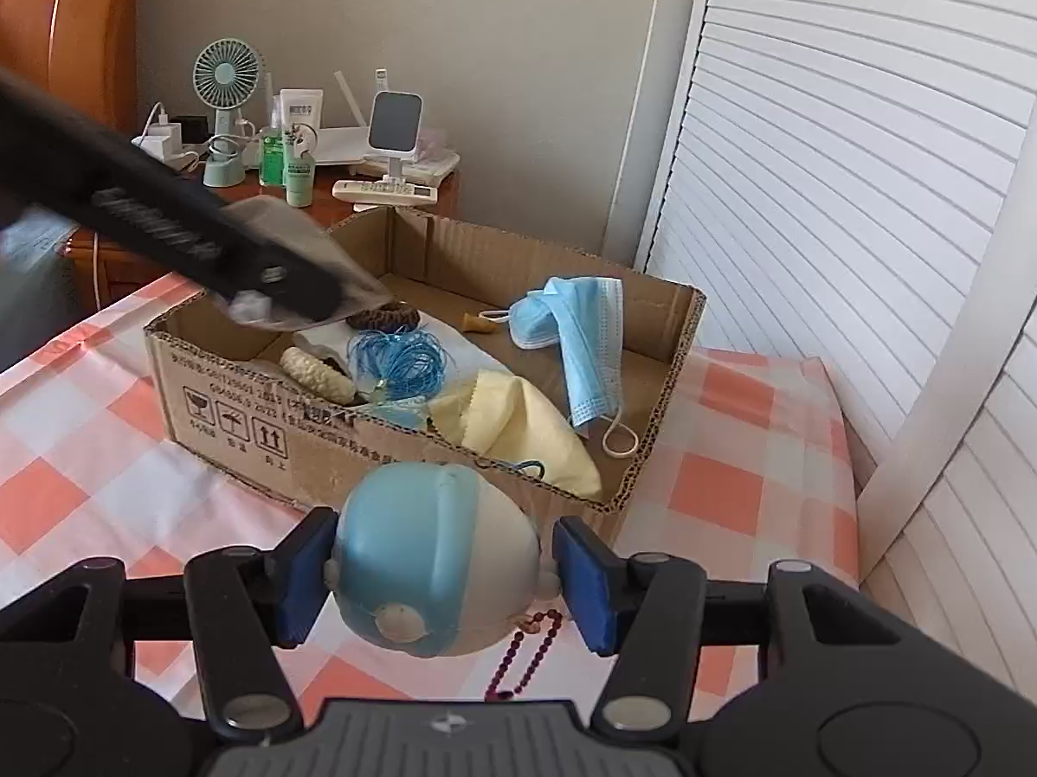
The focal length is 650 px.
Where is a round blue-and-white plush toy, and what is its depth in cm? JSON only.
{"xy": [434, 569], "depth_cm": 11.2}
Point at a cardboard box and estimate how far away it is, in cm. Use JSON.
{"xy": [232, 409], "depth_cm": 30.8}
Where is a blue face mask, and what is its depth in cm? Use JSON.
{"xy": [573, 311], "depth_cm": 36.6}
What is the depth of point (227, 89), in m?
0.802
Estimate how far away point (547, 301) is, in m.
0.375
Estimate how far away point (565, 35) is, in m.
0.919
